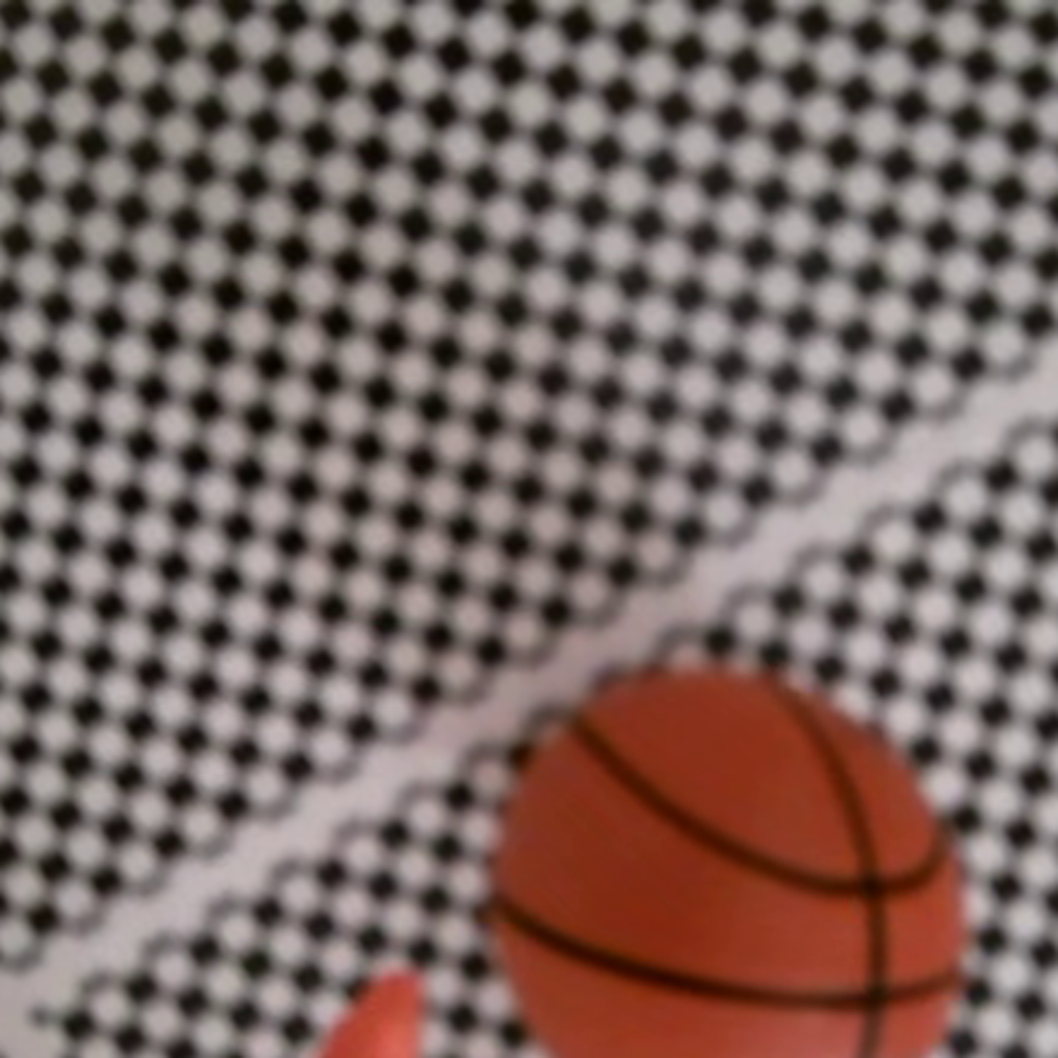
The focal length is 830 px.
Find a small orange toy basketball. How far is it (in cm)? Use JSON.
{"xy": [732, 895], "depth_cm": 8.1}
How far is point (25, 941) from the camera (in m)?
0.140
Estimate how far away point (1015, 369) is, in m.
0.135
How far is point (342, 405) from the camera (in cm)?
13.5
